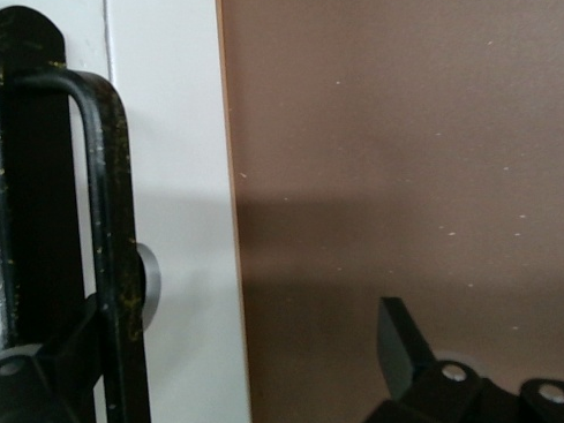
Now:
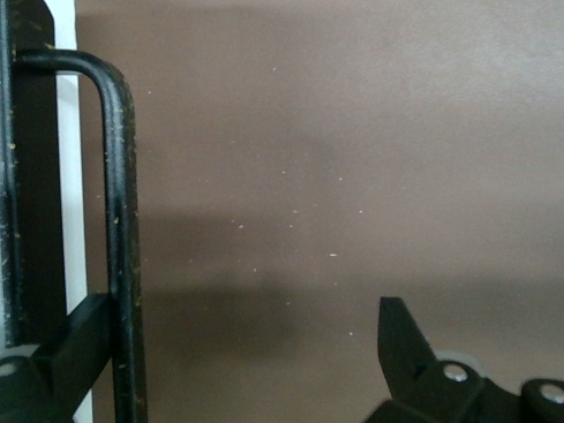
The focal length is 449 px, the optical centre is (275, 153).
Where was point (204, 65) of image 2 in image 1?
[401, 46]
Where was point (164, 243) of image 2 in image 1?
[360, 251]
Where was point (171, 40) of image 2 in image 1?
[360, 22]
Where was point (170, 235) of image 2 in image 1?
[366, 242]
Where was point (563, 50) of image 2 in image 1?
out of view
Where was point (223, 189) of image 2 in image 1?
[428, 190]
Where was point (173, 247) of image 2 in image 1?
[370, 255]
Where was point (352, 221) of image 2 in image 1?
out of view
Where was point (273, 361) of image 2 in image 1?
hidden
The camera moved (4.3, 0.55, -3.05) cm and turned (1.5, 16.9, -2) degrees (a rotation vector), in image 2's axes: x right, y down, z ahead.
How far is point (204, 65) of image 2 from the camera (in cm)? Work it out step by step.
Match in image 1: (401, 46)
Lens distortion: small
Corrected for the turn = (401, 46) rotated by (-1.5, -16.9, 2) degrees = (268, 64)
Parallax in x = 268 - 204 = 64 px
Pixels from centre = 268 - 275 = -7 px
Depth = (focal length * move right - pixels from centre * move ahead) / parallax = (449 * 4.3 - (-7) * (-3.05)) / 64 = (1930.7 - 21.35) / 64 = 1909.35 / 64 = 29.8 cm
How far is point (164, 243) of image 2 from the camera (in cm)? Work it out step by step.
Match in image 1: (360, 251)
Lens distortion: small
Corrected for the turn = (360, 251) rotated by (-1.5, -16.9, 2) degrees = (223, 263)
Parallax in x = 223 - 164 = 59 px
Pixels from centre = 223 - 275 = -52 px
Depth = (focal length * move right - pixels from centre * move ahead) / parallax = (449 * 4.3 - (-52) * (-3.05)) / 59 = (1930.7 - 158.6) / 59 = 1772.1 / 59 = 30.0 cm
